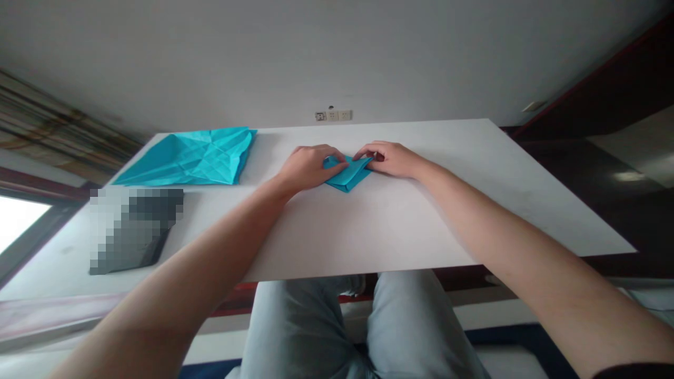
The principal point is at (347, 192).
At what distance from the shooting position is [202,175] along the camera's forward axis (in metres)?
0.330

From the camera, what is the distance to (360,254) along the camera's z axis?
245 millimetres

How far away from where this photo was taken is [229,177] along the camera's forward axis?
12.48 inches

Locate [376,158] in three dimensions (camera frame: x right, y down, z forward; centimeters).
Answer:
(6.2, -9.6, 35.1)

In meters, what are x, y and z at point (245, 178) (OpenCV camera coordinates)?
(-0.208, -0.036, 0.333)

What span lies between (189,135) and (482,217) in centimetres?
63.4

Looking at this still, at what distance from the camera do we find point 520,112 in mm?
1209

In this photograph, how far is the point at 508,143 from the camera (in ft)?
1.264

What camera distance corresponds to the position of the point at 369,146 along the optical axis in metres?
0.313

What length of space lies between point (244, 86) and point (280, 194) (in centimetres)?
130.4

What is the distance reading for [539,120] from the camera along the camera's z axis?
114.0cm

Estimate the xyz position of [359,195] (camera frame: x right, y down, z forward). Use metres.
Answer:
(0.022, 0.009, 0.303)

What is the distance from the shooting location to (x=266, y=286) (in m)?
0.381

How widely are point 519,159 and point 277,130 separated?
1.863 ft

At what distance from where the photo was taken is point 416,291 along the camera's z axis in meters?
0.352

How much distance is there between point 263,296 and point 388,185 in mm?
427
